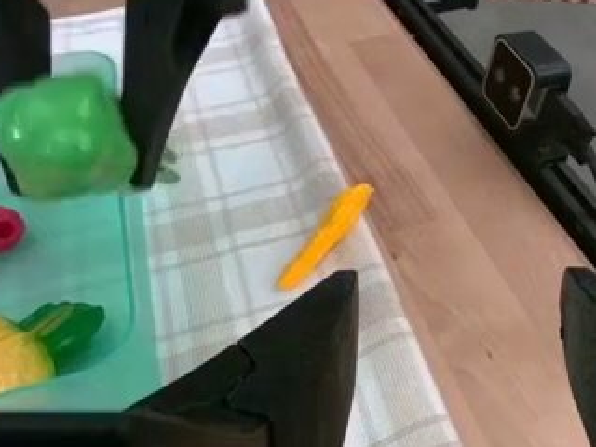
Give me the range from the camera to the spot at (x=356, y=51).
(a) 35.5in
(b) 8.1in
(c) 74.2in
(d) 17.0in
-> (d) 17.0in
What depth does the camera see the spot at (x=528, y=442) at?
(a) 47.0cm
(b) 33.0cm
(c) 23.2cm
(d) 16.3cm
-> (c) 23.2cm
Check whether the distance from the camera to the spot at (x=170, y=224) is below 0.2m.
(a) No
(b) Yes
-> (a) No
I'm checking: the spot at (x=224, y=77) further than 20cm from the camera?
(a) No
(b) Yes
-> (b) Yes
